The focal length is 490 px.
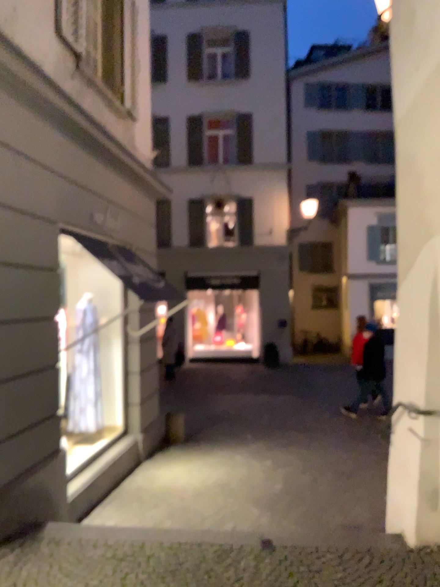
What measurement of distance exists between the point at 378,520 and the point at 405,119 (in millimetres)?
3099

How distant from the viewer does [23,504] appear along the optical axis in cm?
367

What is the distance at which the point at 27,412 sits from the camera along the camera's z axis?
12.2 ft

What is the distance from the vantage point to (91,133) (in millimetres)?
4754

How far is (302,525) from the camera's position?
444 centimetres

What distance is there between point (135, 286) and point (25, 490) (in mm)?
1967

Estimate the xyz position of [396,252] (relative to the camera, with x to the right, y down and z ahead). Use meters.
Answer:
(1.32, -0.26, 3.68)

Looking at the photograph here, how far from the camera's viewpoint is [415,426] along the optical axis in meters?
3.16

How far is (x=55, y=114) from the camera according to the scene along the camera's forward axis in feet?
13.4

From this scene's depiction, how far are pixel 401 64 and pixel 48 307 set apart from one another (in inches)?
130

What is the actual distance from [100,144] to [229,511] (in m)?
3.84

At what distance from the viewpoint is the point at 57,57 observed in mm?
4496

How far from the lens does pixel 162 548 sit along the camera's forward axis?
3279mm

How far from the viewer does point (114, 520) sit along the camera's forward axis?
4707mm

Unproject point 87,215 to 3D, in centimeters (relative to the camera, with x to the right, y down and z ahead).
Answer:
(-130, -70, 487)

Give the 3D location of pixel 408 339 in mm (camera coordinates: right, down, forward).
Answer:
(1276, 353, 3340)

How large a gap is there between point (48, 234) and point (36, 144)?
72 cm

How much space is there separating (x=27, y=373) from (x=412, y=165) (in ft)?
10.4
